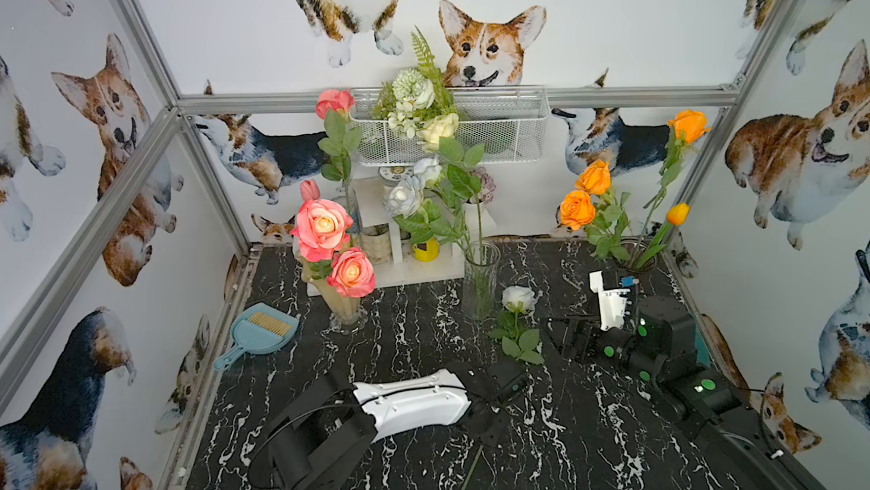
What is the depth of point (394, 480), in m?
0.841
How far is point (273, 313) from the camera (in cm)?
109.3
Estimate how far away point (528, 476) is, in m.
0.845
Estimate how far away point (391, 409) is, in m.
0.518
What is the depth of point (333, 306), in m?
0.987
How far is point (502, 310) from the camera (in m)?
1.099
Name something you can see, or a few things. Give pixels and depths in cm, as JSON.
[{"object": "orange tulip", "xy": [678, 213], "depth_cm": 85.7}, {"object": "clear glass cylinder vase", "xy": [480, 262], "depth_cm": 99.9}, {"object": "purple glass vase", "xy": [633, 256], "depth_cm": 95.0}, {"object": "woven small jar", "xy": [376, 240], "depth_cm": 113.6}, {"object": "yellow fluted vase", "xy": [347, 317], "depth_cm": 104.0}, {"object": "teal dustpan with brush", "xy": [260, 328], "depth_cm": 104.6}]
